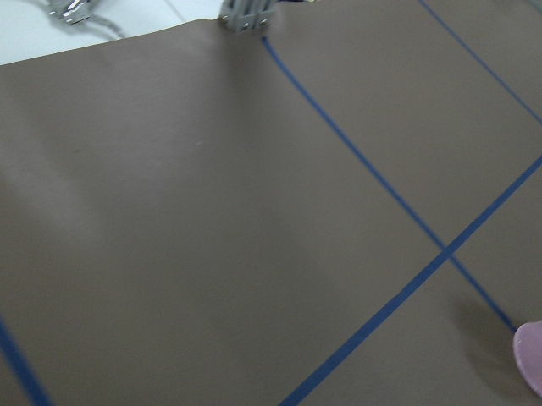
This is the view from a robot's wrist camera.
Please compare the spot at (x=307, y=211) and the spot at (x=505, y=190) and say which is nearer to the camera. -> Of the spot at (x=307, y=211) and the spot at (x=505, y=190), the lower depth value goes to the spot at (x=307, y=211).
Quick one: depth of the spot at (x=155, y=68)? -> The estimated depth of the spot at (x=155, y=68) from the camera is 43.5 cm.
The spot at (x=438, y=309) vs the spot at (x=377, y=157), which is nearer the lens? -> Between the spot at (x=438, y=309) and the spot at (x=377, y=157), the one closer to the camera is the spot at (x=438, y=309).
Let me check the distance from the spot at (x=223, y=28) to the spot at (x=438, y=309). -> The segment joining the spot at (x=223, y=28) and the spot at (x=438, y=309) has a length of 41.9 cm.
Can you tell how far the spot at (x=223, y=28) is from the camera? -> In camera coordinates, the spot at (x=223, y=28) has a depth of 50.1 cm.
What's the distance between the spot at (x=307, y=211) and the spot at (x=163, y=91)? -> The real-world distance between the spot at (x=307, y=211) and the spot at (x=163, y=91) is approximately 20.2 cm.
How far apart are the spot at (x=377, y=157) and the spot at (x=155, y=68) in real space, point to point? -> The spot at (x=377, y=157) and the spot at (x=155, y=68) sit about 28.1 cm from each other.
Tell me if the spot at (x=163, y=91) is beyond 32 cm from the camera. -> yes
